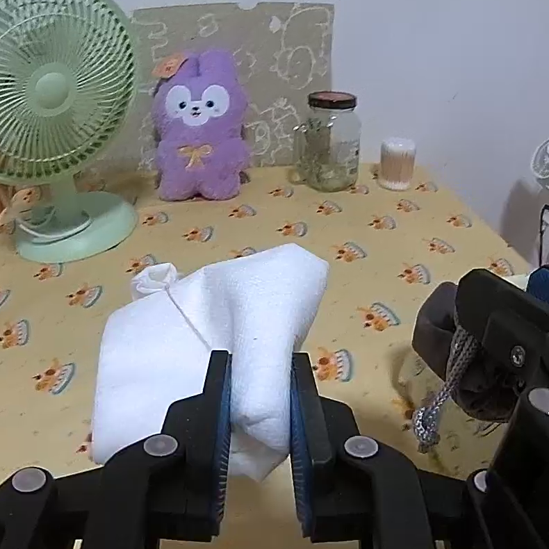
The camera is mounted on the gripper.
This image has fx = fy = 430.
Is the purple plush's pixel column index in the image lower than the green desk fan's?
no
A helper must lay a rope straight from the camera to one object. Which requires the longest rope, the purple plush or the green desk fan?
the purple plush
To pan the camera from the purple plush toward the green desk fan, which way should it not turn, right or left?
right
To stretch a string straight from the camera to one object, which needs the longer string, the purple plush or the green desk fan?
the purple plush
